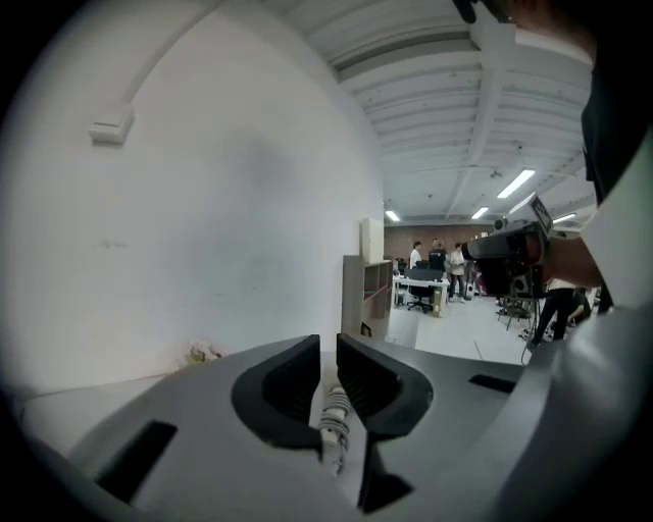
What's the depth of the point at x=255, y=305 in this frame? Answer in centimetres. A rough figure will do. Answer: Roughly 47cm.
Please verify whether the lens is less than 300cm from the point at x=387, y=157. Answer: yes
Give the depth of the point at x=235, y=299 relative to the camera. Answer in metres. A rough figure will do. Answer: 0.41m from the camera.
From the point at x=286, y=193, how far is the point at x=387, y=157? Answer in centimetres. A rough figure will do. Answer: Roughly 250cm.
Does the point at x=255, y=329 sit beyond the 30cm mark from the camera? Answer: yes
